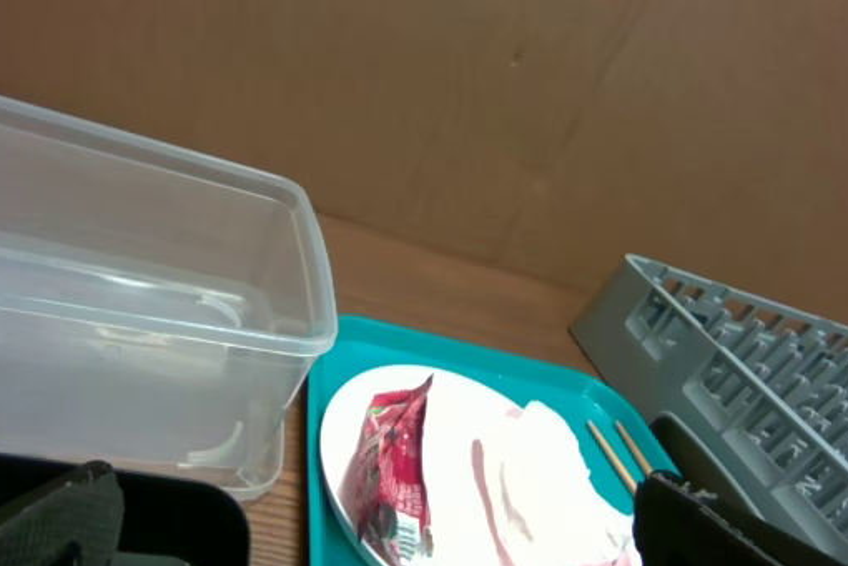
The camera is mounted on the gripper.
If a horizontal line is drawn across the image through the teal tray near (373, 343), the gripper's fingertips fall below it.
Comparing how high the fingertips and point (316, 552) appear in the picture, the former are higher.
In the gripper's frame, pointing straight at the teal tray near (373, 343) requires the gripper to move down.
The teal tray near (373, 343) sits 33.7cm from the gripper's fingertips.
